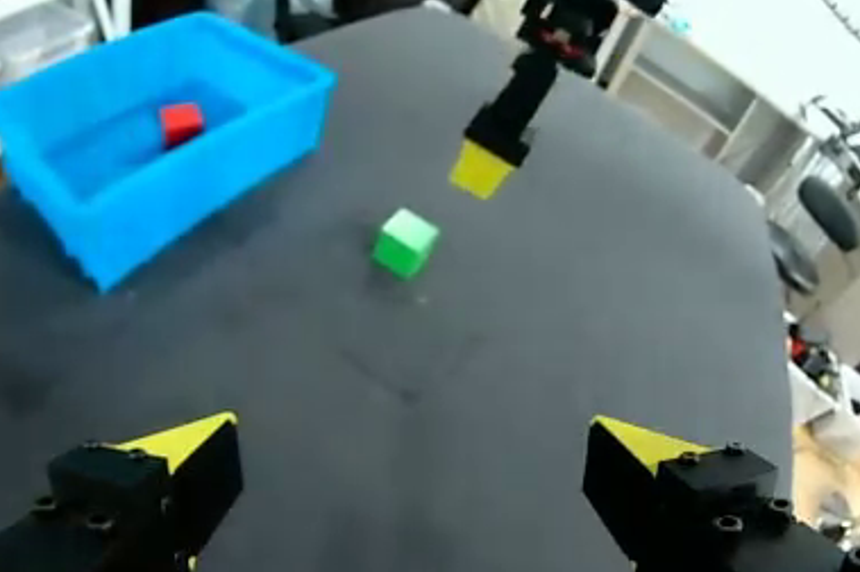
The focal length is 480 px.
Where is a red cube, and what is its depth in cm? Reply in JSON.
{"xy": [182, 121], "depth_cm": 32.1}
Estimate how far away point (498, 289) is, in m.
0.347
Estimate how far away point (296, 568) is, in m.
0.179
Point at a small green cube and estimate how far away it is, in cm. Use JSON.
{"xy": [405, 241], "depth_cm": 31.1}
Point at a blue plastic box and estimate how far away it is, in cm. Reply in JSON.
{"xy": [78, 128], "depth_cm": 31.4}
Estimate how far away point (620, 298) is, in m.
0.384
